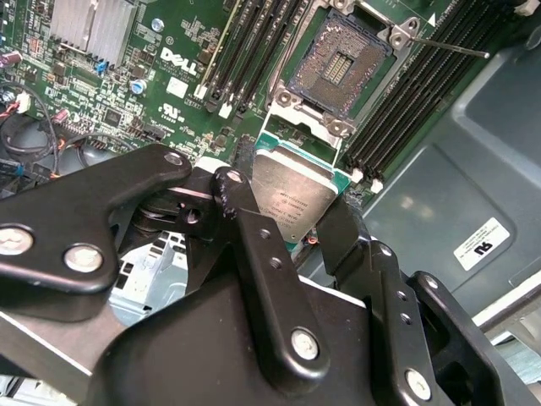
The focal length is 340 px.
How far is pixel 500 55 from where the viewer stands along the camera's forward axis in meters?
0.23

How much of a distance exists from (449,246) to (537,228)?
50mm

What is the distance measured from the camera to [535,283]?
5.68 inches

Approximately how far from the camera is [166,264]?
0.773ft

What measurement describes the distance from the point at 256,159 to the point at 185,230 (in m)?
0.05

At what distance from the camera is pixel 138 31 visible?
8.79 inches

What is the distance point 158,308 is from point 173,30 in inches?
7.89

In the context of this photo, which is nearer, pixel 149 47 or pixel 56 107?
pixel 149 47

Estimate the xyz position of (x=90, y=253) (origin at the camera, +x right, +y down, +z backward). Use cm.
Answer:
(-3.5, 1.0, -6.4)

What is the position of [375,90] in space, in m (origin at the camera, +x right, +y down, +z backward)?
(0.078, -0.081, -0.244)

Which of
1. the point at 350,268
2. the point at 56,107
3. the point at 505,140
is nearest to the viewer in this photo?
the point at 350,268

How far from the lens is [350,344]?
78mm

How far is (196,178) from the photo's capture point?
114 millimetres

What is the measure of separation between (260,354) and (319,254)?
0.939 ft

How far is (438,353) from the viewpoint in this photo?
0.10 metres

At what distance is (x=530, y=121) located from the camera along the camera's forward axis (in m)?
0.19

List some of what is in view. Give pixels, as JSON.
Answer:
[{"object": "cpu cover", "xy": [283, 134]}]

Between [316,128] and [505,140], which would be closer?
[505,140]
